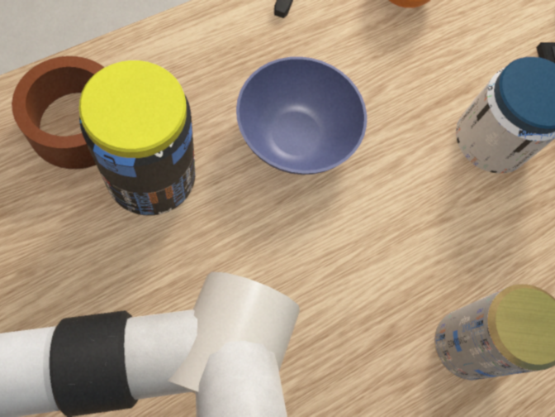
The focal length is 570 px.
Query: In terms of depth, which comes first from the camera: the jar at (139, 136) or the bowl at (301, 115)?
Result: the jar
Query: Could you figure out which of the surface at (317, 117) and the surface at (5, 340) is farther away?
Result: the surface at (317, 117)
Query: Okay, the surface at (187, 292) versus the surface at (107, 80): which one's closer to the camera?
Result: the surface at (107, 80)
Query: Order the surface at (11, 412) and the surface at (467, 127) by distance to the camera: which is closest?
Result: the surface at (11, 412)
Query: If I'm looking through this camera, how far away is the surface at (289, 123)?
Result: about 60.7 centimeters
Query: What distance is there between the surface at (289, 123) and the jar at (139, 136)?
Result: about 21.4 centimeters
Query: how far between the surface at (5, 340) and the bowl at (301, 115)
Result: about 36.7 centimeters
